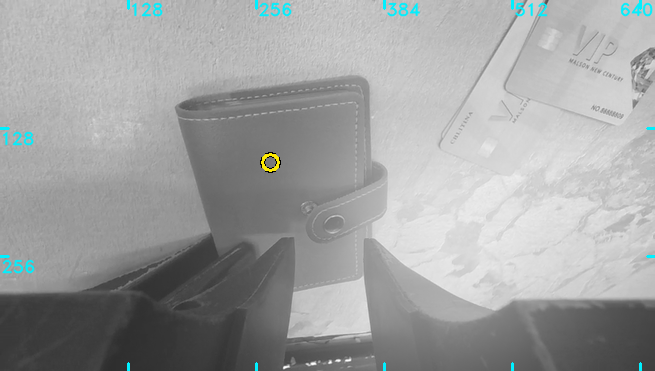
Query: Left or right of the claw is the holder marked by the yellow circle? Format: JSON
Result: {"estimate": "left"}
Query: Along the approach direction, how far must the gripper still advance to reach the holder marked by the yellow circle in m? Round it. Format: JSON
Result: {"estimate_m": 0.02}
